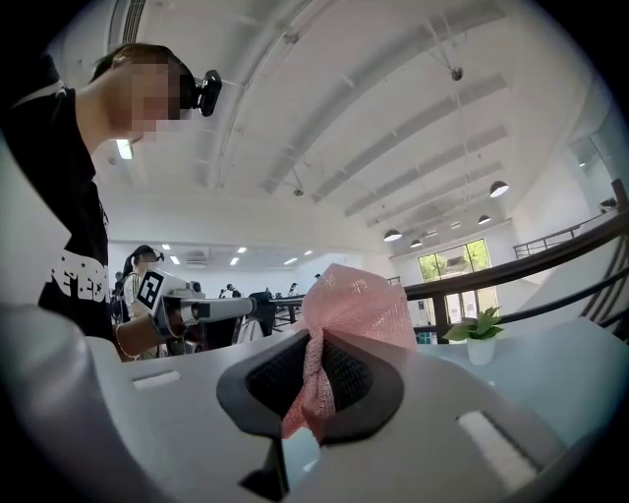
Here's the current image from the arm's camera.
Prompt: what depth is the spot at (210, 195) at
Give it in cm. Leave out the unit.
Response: 259

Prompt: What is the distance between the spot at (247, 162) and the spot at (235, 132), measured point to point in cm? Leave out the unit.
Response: 78

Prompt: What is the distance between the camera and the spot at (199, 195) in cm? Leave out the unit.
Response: 247

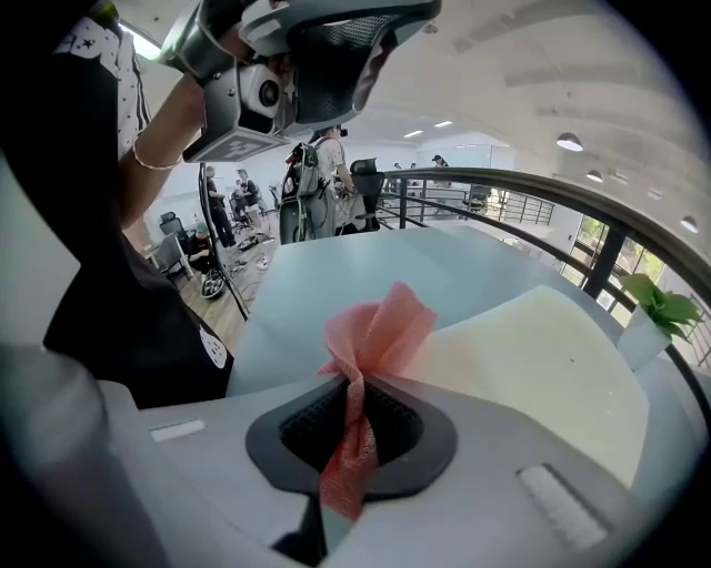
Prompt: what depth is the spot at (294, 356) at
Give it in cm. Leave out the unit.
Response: 20

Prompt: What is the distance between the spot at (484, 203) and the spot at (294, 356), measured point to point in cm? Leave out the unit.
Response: 513

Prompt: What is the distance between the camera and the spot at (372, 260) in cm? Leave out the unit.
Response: 41

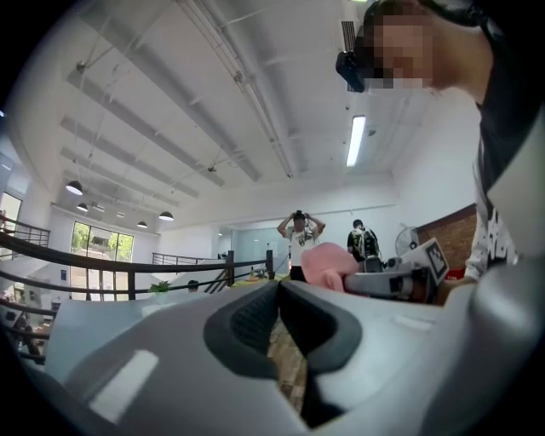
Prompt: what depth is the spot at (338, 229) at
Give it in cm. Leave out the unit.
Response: 315

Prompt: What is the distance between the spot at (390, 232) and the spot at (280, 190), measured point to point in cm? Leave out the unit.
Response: 336

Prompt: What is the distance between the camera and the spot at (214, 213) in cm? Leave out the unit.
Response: 454

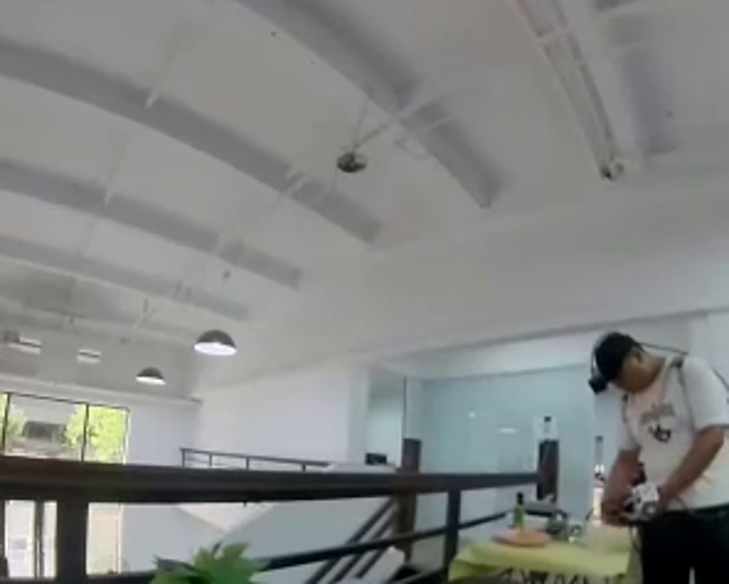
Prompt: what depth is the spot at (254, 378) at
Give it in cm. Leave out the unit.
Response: 539

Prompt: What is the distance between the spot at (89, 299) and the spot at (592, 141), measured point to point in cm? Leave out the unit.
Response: 641

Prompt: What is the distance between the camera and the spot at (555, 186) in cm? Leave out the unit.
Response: 348

